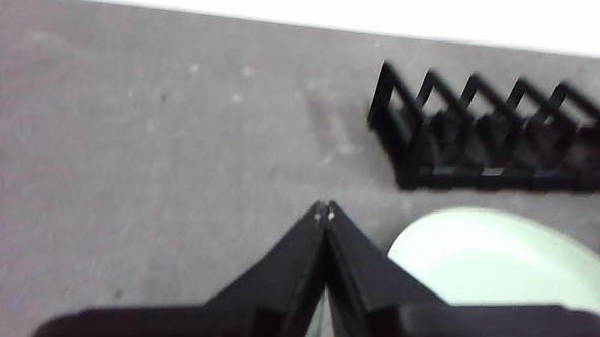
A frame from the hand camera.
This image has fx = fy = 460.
Is the target, the rack seen at (499, 139), left or right of where the fingers are? -> Right.
How far should the end effector advance along its axis to be level with the green plate seen at (499, 260)? (in centimetres) -> 18.2cm.
What distance is the rack seen at (499, 139) from the camera at? (in centimetres) -> 45.9cm.
